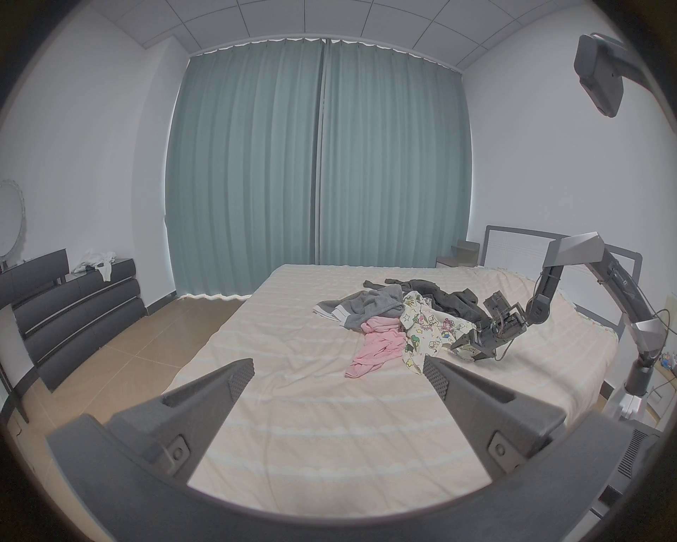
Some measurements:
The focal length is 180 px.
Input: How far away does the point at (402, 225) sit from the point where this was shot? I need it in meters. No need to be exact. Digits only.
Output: 1.7
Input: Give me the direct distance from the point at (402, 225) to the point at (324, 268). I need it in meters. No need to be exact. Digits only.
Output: 0.9
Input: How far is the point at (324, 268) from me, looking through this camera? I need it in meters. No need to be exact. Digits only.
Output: 1.4
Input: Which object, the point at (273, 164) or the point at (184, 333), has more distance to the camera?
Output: point at (273, 164)
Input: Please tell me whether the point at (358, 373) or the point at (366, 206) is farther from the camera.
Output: point at (366, 206)
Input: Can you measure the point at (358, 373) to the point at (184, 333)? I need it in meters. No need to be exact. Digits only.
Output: 1.5
